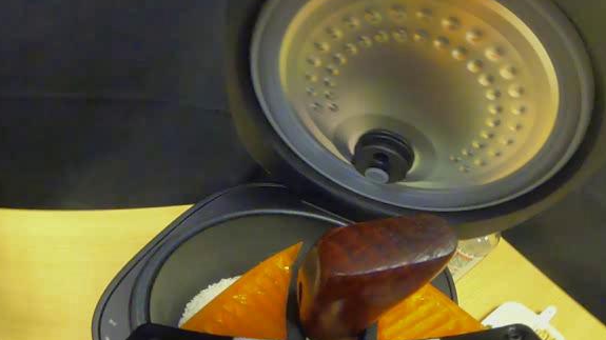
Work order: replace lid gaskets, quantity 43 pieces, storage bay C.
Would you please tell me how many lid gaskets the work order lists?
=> 43 pieces
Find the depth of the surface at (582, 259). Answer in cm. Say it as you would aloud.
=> Forty-seven centimetres.
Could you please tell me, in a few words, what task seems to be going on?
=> Handling food at a rice cooker
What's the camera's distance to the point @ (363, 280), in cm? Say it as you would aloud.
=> Eight centimetres.
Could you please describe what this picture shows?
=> A gripper with orange fingers holds a glossy reddish-brown object in front of an open, dark cooker with some white grains inside, on a light wooden surface.
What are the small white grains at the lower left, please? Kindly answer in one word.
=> Rice
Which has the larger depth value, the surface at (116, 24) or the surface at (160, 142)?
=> The surface at (160, 142).
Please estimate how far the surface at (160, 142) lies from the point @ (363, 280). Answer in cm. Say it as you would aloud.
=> Ninety-three centimetres.
